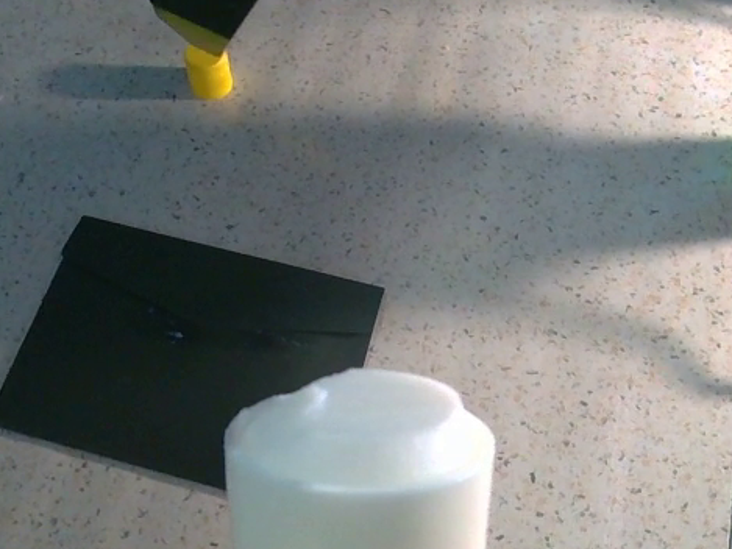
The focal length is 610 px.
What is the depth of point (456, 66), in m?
0.386
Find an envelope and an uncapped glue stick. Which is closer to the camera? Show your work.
Envelope: at (180, 368), depth ~ 31.2 cm
Uncapped glue stick: at (359, 524), depth ~ 4.9 cm
Compare the depths: 4.9 < 31.2
Closer to the camera: uncapped glue stick
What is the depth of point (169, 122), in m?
0.367
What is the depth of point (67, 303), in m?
0.324
